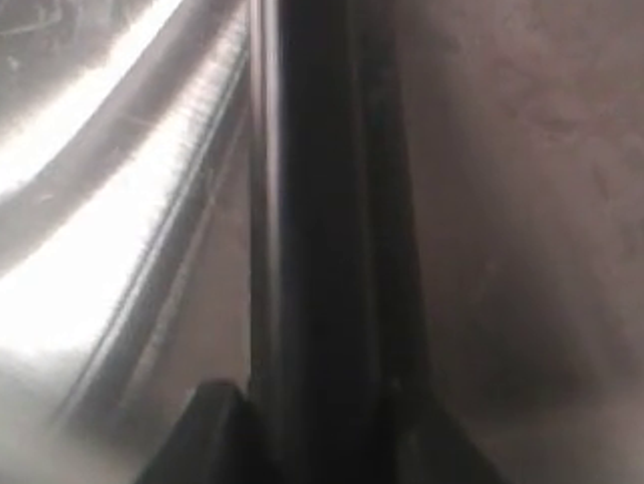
Tell me the distance from the camera to the spot at (364, 352).
=> 11.2 centimetres
Need depth of the spot at (406, 262) from the camera.
=> 15.2 centimetres
Could you check if the spot at (173, 95) is closer to the camera than 12 centimetres?
=> no
What's the z-distance of the spot at (29, 394) from the camera?
=> 15.3 centimetres
